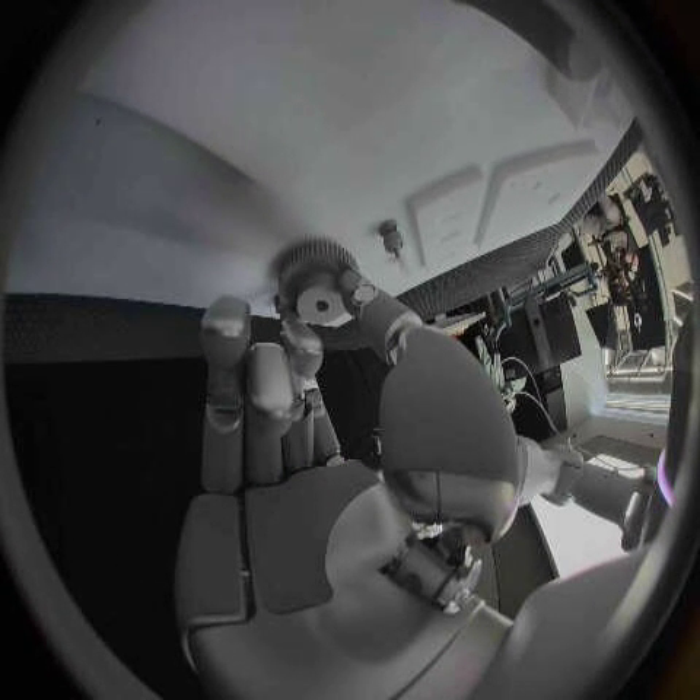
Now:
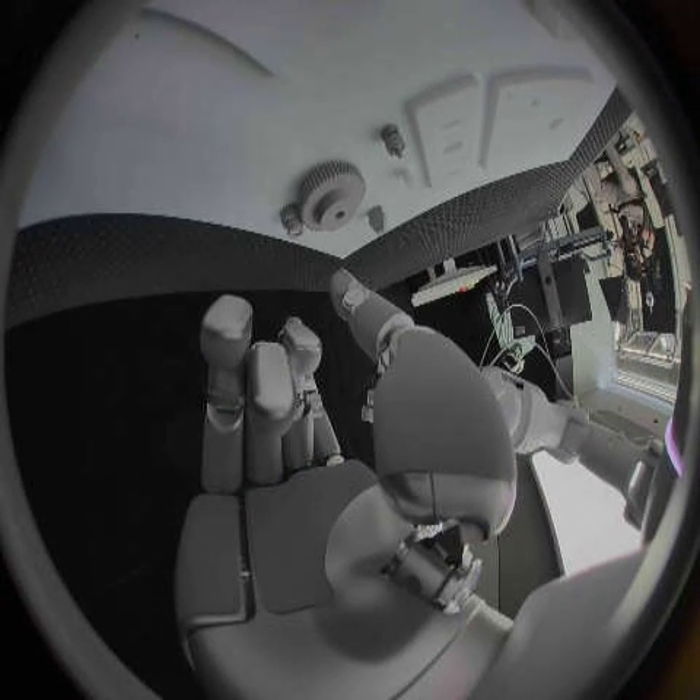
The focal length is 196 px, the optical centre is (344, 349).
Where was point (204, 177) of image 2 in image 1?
[194, 272]
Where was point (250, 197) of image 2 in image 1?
[242, 288]
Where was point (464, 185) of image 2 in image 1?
[458, 260]
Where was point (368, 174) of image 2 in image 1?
[364, 261]
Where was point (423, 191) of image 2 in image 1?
[418, 270]
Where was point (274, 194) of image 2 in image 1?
[268, 285]
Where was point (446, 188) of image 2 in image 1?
[441, 265]
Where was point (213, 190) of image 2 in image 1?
[204, 282]
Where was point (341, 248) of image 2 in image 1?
[335, 320]
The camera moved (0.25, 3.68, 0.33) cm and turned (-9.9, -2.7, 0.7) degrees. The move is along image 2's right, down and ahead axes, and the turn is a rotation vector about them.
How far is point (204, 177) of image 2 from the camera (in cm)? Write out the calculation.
Same point in image 1: (194, 272)
Lens distortion: too large to triangulate
Estimated depth ~ 8.9 cm
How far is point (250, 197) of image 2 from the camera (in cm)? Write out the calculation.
Same point in image 1: (242, 288)
Lens distortion: too large to triangulate
Estimated depth ~ 12.7 cm
